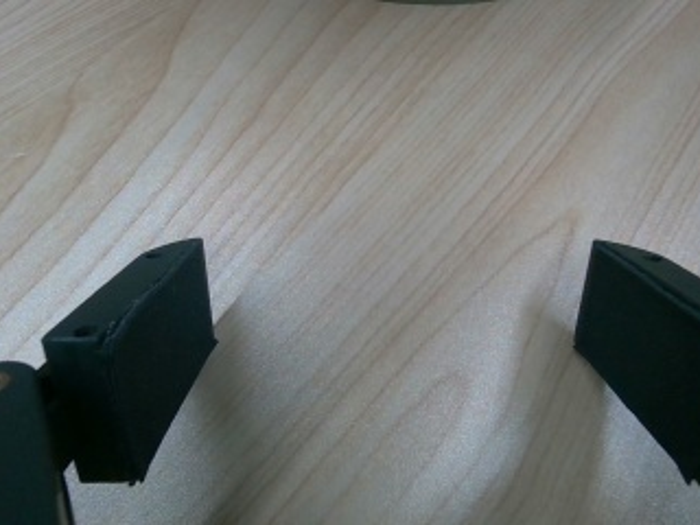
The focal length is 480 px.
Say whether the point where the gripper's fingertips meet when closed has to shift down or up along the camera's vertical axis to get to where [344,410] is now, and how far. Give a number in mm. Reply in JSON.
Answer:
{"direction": "down", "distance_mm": 22}

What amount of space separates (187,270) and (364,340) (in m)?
0.040

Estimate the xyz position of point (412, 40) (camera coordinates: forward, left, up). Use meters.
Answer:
(0.141, -0.019, 0.066)

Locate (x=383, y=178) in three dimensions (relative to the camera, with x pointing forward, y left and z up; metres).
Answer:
(0.120, -0.009, 0.021)

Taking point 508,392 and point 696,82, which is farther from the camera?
point 696,82

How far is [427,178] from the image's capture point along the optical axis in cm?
12.0

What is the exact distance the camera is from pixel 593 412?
0.310ft

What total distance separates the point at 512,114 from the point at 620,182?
0.108 ft

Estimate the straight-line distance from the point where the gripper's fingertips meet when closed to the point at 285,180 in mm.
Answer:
40

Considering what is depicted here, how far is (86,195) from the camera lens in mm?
118

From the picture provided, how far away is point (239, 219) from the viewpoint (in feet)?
0.377

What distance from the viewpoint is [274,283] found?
0.108m

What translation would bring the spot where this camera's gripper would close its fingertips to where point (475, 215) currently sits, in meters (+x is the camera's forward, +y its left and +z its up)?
(0.001, -0.019, 0.019)

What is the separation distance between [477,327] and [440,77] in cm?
7.4

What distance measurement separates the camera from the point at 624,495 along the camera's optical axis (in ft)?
0.288

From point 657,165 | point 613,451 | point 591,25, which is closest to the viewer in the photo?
point 613,451

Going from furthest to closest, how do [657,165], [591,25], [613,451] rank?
[591,25] > [657,165] > [613,451]

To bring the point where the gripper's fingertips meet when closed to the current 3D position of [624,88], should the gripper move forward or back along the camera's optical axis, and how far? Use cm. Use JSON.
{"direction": "forward", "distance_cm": 1.9}

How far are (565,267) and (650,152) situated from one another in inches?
1.76

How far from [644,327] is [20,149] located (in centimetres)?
14.8

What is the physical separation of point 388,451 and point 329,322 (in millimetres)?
29

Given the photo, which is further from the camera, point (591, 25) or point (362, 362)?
point (591, 25)

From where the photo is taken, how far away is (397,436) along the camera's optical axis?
0.305ft

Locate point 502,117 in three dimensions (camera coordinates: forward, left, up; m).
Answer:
(0.128, -0.041, 0.039)

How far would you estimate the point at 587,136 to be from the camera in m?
0.125

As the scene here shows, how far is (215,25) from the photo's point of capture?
0.145 metres
